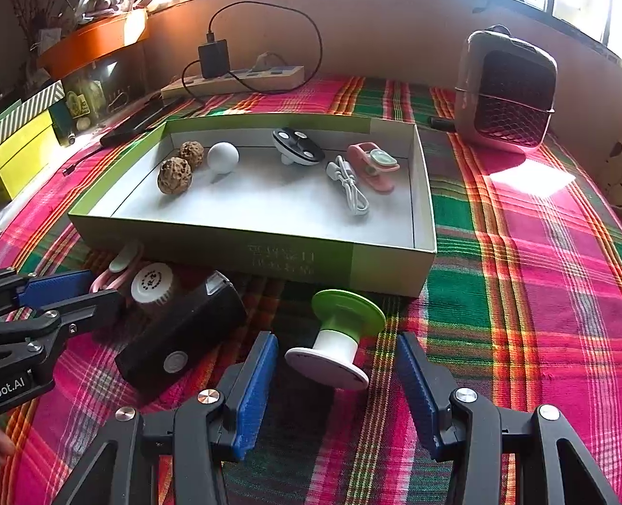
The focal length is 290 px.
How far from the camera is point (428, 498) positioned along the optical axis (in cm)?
8.0

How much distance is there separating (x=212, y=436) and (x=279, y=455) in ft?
0.167

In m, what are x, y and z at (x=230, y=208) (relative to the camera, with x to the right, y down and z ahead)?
(-0.058, -0.031, 0.203)

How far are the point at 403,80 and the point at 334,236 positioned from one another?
43.1 centimetres

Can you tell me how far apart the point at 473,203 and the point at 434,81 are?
366 mm

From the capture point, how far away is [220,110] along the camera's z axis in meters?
0.352

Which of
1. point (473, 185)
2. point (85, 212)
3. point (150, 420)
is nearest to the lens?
point (150, 420)

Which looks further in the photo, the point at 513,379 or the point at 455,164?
the point at 455,164

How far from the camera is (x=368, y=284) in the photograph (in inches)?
5.72

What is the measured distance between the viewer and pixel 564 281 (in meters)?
0.145

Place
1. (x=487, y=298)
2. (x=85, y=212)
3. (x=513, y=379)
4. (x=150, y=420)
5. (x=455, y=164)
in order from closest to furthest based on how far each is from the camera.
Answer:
(x=150, y=420) → (x=513, y=379) → (x=487, y=298) → (x=85, y=212) → (x=455, y=164)

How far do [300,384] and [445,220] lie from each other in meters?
0.145

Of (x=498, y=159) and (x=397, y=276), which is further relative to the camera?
(x=498, y=159)

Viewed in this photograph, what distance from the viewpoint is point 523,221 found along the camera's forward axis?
188 millimetres

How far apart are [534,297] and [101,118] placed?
2.347 feet

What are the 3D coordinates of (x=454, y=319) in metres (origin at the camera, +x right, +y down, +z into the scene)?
(0.074, 0.034, 0.136)

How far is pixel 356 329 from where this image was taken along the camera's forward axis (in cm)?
11.5

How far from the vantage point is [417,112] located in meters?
0.333

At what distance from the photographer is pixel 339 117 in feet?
0.741

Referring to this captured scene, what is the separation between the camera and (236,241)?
140 mm

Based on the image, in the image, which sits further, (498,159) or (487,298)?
(498,159)

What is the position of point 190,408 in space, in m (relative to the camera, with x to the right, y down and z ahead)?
(-0.035, 0.043, 0.070)

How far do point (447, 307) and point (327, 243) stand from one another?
0.243ft
